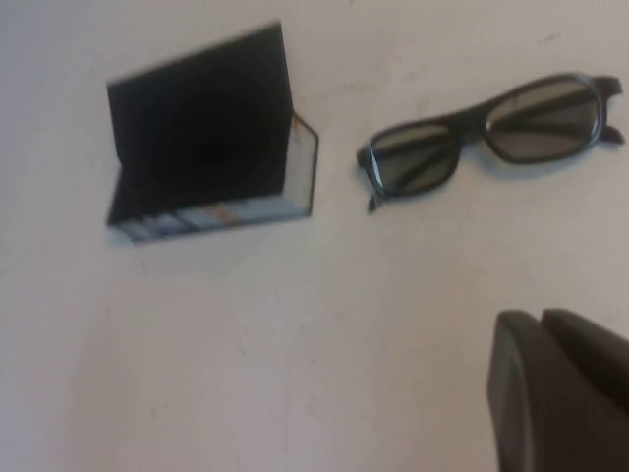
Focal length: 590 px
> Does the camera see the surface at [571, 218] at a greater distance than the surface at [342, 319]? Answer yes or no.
No.
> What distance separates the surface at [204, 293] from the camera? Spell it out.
Forty-four centimetres.
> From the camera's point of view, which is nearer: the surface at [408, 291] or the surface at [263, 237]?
The surface at [408, 291].
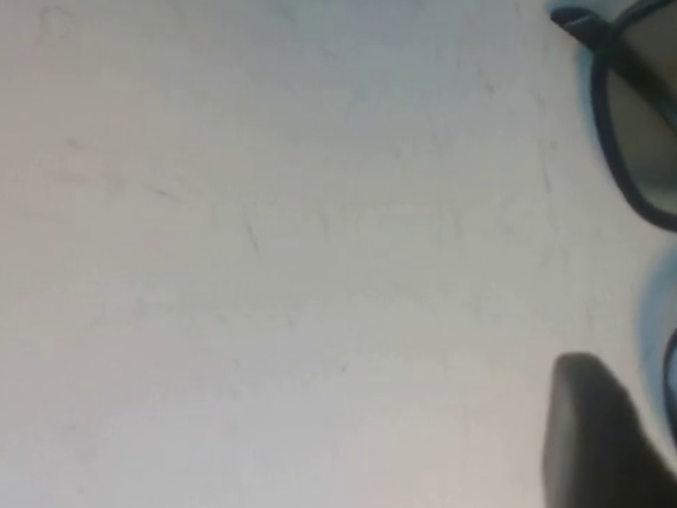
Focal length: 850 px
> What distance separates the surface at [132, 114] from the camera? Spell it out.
Twenty-four centimetres.
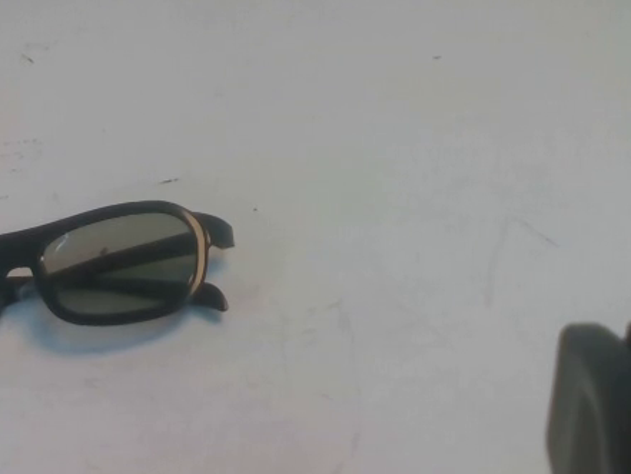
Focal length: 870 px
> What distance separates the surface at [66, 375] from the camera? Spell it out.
Thirty-two centimetres.
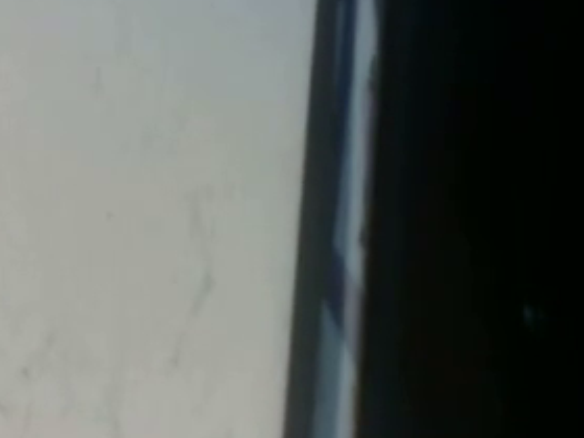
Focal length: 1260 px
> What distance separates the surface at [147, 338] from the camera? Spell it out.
Sixteen centimetres.
